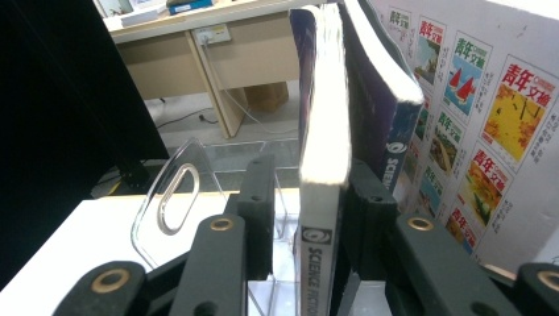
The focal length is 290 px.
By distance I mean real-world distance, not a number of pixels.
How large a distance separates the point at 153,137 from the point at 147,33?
1.758 ft

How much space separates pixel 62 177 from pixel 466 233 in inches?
62.29

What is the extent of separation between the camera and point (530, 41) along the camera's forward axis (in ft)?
0.29

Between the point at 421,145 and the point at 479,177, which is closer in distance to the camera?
the point at 479,177

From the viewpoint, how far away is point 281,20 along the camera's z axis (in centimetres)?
133.3

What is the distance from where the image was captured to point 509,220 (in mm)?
105

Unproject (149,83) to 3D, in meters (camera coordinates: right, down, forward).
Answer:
(-0.756, -0.438, 1.666)

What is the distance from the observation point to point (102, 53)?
1159 millimetres

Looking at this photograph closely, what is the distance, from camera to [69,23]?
108.7 centimetres

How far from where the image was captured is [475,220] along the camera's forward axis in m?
0.13

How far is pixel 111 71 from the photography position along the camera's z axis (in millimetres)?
1205

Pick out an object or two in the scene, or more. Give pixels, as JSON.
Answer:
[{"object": "dark blue book", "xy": [379, 99]}, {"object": "white-spined book", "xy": [322, 132]}]

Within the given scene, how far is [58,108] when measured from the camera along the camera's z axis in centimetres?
126.7

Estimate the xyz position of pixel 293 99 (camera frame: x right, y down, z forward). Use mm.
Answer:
(101, -426, 2062)

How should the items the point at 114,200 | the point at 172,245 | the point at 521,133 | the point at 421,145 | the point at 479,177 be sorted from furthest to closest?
the point at 114,200
the point at 172,245
the point at 421,145
the point at 479,177
the point at 521,133

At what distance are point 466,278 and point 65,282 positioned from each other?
1.567 feet

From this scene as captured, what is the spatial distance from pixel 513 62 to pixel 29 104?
153.6cm

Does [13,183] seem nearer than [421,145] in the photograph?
No
